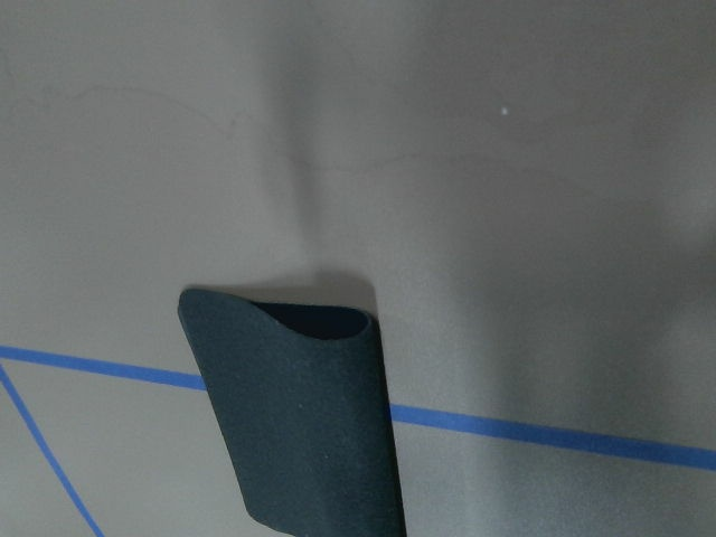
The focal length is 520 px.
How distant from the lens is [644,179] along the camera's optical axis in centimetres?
14.5

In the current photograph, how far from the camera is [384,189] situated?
17.3 centimetres

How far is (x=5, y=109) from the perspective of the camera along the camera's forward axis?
0.692 ft

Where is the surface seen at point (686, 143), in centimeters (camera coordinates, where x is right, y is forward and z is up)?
(8.8, 13.7, 3.3)

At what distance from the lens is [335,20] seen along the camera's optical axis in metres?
0.151

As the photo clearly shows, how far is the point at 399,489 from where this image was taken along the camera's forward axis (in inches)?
9.71

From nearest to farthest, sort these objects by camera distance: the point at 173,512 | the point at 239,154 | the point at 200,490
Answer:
the point at 239,154 → the point at 200,490 → the point at 173,512

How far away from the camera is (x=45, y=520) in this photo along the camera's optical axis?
40.5cm

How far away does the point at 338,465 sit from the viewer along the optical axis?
0.738ft

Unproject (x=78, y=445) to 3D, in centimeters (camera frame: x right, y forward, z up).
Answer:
(-17.8, 32.8, -11.4)

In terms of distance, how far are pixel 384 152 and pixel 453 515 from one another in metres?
0.175

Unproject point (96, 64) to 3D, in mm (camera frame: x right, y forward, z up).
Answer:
(-94, 186, 73)

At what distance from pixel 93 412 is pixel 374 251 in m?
0.218

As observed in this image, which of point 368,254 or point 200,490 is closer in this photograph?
point 368,254

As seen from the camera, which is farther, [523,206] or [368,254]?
[368,254]

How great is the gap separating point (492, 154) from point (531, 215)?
23mm

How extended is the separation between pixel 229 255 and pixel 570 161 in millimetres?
132

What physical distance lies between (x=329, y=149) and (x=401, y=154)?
2.5cm

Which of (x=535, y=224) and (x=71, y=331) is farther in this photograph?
(x=71, y=331)

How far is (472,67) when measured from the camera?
14.5 centimetres

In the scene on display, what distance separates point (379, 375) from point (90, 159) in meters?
0.148

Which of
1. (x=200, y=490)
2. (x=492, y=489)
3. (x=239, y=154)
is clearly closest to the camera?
(x=239, y=154)

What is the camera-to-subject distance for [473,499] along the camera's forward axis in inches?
9.16
